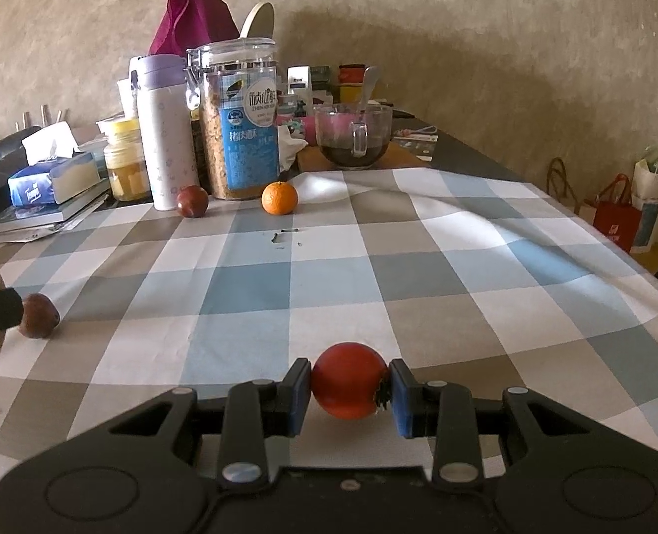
Operator: Estimate how far from the lens the orange at 279,198 is. Measure in cm. Round it. Write numbers in words.
Robot: thirty-seven centimetres
Operator: Could you check if pixel 619,127 is closer to the camera than 100 centimetres? (yes/no)
Robot: no
Operator: How far is the dark red fruit at 192,202 from me, looking through this camera, in cm? Round it. Write numbers in words.
Robot: thirty-eight centimetres
Operator: Given the red tomato at 349,380 and the jar at 242,120, return the one closer to the camera.
Robot: the red tomato
Operator: I want to know how far pixel 296,337 is from the camera. Measure in cm. Round it. Write numbers in words.
Robot: twenty-two centimetres
